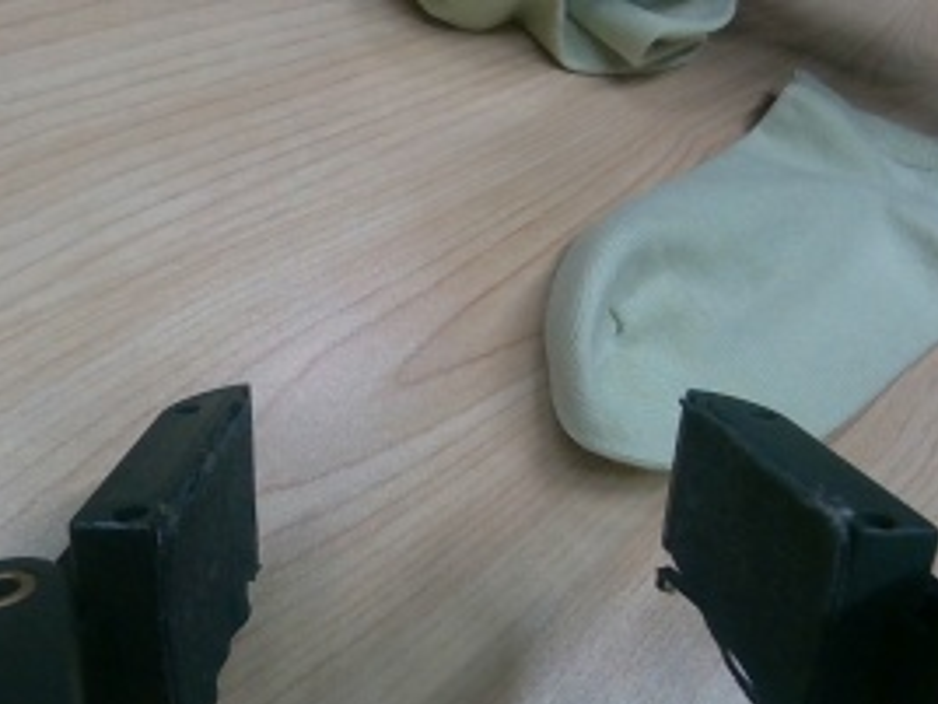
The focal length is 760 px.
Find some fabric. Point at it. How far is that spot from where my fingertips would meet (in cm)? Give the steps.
Where the fingertips would meet: at (460, 471), depth ~ 11.4 cm
Fabric: at (775, 281), depth ~ 17.7 cm
Forward = object depth - fingertip depth = 17.7 - 11.4 = 6.3 cm
Right of the fingertips ~ 7.9 cm
Down from the fingertips ~ -4.0 cm
Distance = sqrt(forward**2 + right**2 + down**2) = sqrt(6.3**2 + 7.9**2 + (-4.0)**2) = 10.9 cm
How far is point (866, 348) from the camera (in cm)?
17.7
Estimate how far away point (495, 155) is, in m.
0.183
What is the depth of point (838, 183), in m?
0.207
